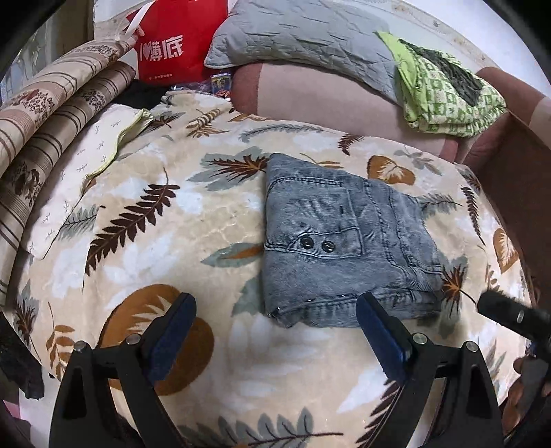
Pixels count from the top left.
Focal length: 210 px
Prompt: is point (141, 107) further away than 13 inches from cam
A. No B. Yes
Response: B

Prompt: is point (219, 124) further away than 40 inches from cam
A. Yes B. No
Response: B

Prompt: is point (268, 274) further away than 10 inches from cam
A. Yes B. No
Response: B

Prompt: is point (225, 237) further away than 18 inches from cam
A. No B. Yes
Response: A

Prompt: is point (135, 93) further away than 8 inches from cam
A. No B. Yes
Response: B

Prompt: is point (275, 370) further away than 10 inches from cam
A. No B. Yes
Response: A

